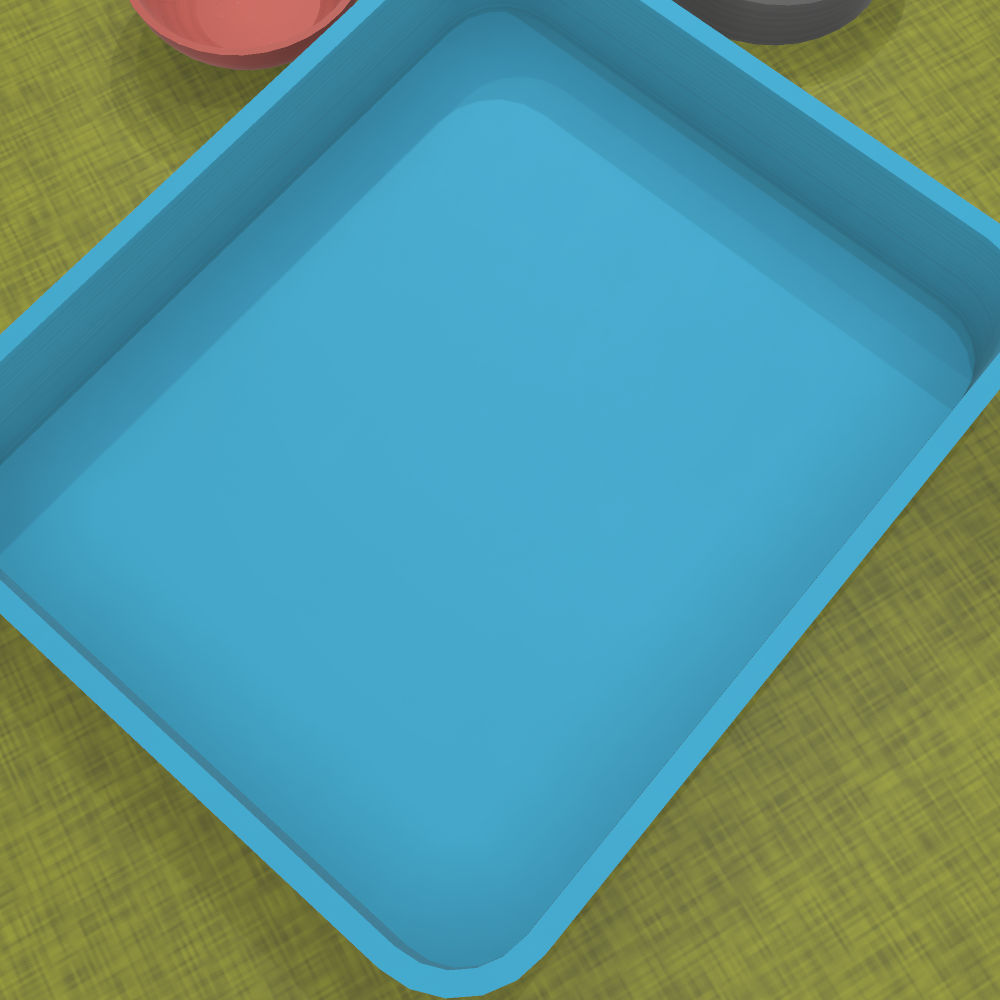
**distance from camera to pixel (718, 904)?**
0.43m.

**What's the z-distance of pixel (582, 530) from the camera?**
0.47m.

**How far off is pixel (326, 459) from pixel (582, 530)?**
0.10m.

